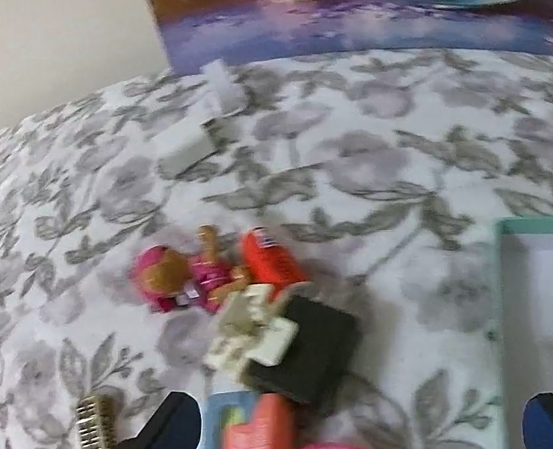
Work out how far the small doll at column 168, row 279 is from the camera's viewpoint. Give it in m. Looks like 0.236m.
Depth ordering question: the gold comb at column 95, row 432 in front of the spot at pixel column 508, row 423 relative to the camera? no
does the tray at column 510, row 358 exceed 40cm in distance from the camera no
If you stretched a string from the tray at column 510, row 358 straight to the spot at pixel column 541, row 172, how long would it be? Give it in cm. About 13.9cm, straight-line.
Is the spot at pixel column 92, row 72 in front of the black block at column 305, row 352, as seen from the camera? no
